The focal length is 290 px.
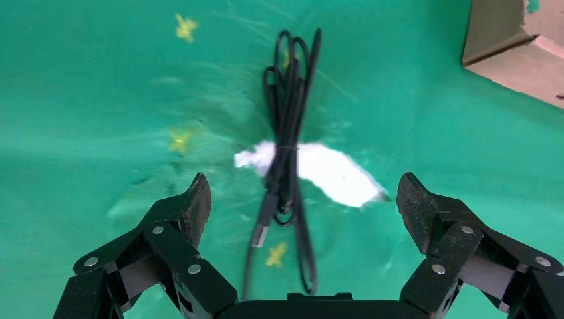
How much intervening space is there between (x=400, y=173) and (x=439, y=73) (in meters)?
0.092

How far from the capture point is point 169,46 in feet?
0.602

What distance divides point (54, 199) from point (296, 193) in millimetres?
143

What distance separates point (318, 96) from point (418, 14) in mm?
115

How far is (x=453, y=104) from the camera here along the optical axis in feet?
0.788

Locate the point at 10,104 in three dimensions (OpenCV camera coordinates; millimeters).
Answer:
(-152, -32, 161)

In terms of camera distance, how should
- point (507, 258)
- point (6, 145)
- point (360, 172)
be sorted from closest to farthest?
point (507, 258), point (6, 145), point (360, 172)

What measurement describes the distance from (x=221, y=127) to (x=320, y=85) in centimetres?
7.7

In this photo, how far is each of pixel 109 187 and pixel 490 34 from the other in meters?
0.283

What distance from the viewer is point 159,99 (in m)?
0.181

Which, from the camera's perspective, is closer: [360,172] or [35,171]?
[35,171]

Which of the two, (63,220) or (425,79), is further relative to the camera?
(425,79)

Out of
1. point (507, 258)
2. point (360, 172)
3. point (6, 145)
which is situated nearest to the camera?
point (507, 258)

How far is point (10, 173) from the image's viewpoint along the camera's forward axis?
159mm

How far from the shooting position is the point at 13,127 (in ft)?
0.526

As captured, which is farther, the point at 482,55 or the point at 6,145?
the point at 482,55

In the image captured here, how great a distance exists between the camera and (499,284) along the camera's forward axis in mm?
96

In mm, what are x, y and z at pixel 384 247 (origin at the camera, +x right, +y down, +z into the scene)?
(76, 64, 218)

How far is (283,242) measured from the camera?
0.652 ft

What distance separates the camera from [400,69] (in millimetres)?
227

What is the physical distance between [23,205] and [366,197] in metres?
0.214

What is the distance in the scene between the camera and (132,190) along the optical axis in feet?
0.573

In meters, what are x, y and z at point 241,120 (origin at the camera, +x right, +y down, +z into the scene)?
(-0.029, -0.028, 0.193)
